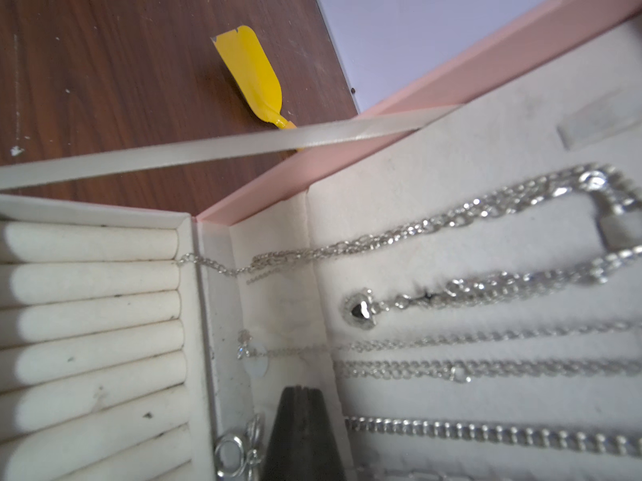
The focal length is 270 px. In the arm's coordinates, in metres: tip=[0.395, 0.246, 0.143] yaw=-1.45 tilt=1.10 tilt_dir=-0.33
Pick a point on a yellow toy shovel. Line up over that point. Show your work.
Yellow toy shovel: pixel (239, 47)
Spot straight below the gripper: (227, 393)
Gap right in the image ≈ -0.004 m
Gap up in the image ≈ 0.296 m
Image right, in the arm's axes = (cos(yaw), sin(yaw)) = (cos(-1.45), sin(-1.45)) = (0.121, -0.993)
Image up, in the arm's axes = (-sin(yaw), cos(yaw)) = (0.993, 0.121)
Move = gap right × image right + gap up × image up = -0.004 × (0.121, -0.993) + 0.296 × (0.993, 0.121) = (0.293, 0.040) m
Goal = tip + move = (0.395, 0.246) + (0.293, 0.040) = (0.688, 0.286) m
Distance to move = √(0.293² + 0.040²) = 0.296 m
Lined up before the move (within 0.02 m)? 0.296 ≥ 0.02, so no
